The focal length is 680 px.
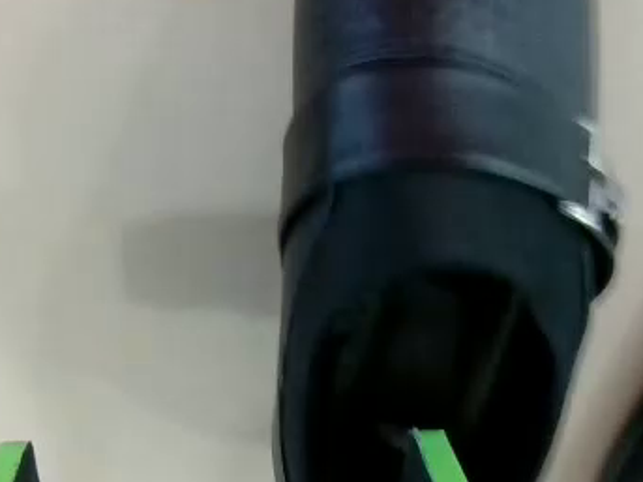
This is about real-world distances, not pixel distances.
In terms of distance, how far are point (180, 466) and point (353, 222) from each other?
16.7 cm

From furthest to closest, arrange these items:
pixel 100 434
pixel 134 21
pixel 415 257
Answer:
pixel 100 434 → pixel 134 21 → pixel 415 257

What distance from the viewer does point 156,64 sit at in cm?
20.4

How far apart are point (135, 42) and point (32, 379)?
13.2cm

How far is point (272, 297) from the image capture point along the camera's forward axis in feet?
0.752

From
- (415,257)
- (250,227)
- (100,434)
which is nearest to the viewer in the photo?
(415,257)

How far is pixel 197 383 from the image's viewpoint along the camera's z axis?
23.9 centimetres

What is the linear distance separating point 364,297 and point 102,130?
0.416 ft

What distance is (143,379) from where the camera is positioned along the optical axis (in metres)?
0.238

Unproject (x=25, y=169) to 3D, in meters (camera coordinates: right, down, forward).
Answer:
(-0.099, -0.025, 0.213)

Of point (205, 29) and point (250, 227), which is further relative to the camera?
point (250, 227)

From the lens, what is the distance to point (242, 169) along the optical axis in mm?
215

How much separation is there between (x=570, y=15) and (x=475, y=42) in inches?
1.29

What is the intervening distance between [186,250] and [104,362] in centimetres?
5.5

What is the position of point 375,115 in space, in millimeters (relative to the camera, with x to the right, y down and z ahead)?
(11, -24, 128)

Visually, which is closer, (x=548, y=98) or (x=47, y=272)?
(x=548, y=98)

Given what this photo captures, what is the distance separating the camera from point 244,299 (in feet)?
0.750

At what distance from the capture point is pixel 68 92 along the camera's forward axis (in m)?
0.206

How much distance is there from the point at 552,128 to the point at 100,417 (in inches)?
7.64

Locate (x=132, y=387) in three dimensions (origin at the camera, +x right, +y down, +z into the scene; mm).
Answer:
(-69, 54, 239)

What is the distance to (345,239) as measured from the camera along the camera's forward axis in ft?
0.405

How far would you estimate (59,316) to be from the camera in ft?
0.756
